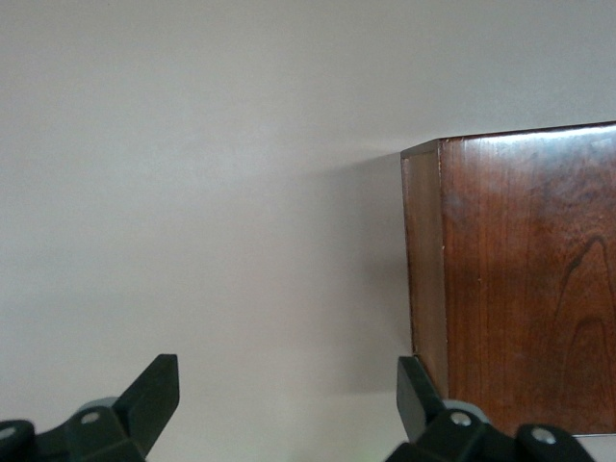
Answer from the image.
the box at pixel (520, 298) depth (from camera): 40 cm
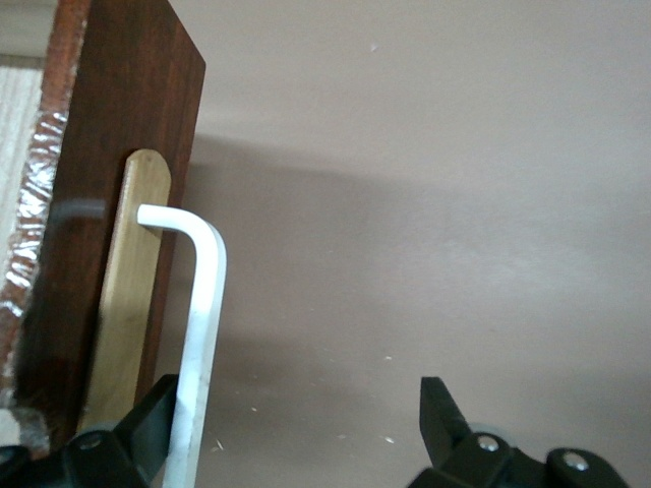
the light wooden strip at pixel (127, 295) depth (from camera): 15 cm
